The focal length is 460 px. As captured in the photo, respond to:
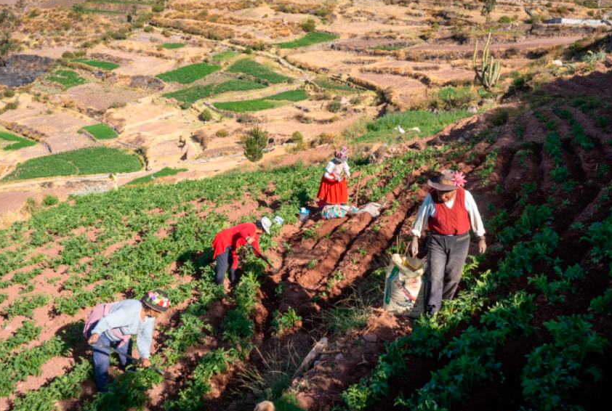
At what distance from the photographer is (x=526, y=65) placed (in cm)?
2815

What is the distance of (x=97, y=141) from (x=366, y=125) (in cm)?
2428

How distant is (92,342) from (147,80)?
47239 mm

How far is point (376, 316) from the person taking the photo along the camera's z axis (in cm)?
587

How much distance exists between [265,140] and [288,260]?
19124 millimetres

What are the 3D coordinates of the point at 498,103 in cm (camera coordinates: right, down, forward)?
(806, -426, 1916)

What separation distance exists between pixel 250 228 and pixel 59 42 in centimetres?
6674

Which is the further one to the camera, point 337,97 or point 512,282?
point 337,97

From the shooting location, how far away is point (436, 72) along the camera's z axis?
36.3m

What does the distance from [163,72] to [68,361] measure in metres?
48.0

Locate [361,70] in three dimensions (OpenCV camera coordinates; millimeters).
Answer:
(5261, -12751, 43421)

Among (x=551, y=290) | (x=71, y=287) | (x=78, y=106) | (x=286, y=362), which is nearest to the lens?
(x=551, y=290)

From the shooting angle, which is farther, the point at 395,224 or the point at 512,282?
the point at 395,224

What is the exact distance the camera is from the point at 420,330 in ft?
16.4

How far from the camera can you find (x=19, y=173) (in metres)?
30.8

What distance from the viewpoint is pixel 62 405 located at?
5795mm

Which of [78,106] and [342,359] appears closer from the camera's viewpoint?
[342,359]

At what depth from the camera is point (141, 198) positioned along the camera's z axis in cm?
1267

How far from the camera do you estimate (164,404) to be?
577cm

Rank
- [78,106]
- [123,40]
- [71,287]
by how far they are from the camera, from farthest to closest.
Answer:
[123,40] > [78,106] > [71,287]

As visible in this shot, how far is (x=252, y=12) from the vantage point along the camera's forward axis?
64897 millimetres

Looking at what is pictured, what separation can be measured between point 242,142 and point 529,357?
24181 mm

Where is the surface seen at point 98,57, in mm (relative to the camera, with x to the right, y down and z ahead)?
(-25420, -18132, 56401)
